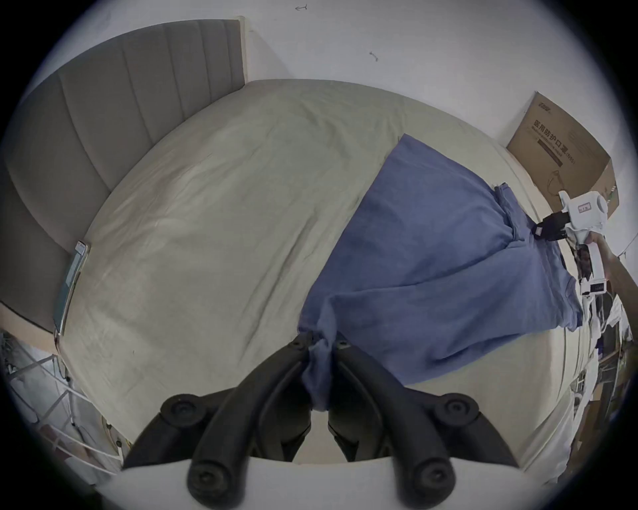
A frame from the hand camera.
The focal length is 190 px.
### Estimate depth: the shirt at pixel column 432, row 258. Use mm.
Close to 183 mm.

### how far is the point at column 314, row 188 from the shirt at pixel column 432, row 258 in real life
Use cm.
I get 15.9 cm.

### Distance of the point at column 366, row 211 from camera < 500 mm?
yes

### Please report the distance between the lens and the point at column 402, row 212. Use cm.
Maybe 21.0 cm.

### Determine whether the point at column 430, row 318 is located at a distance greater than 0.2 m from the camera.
no

